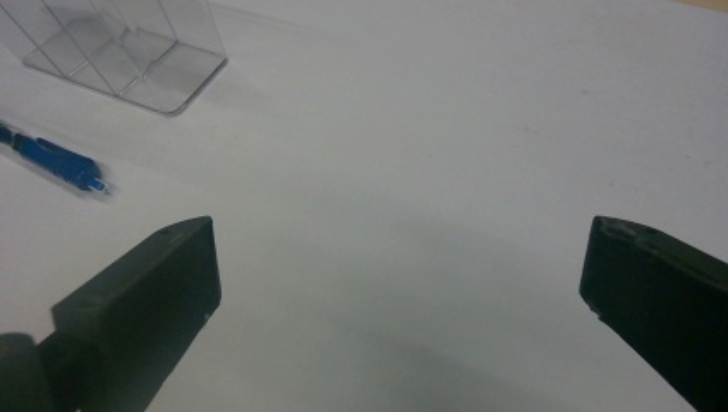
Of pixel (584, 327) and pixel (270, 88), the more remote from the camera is pixel (270, 88).
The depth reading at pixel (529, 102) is 221 mm.
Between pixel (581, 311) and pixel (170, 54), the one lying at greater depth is pixel (170, 54).
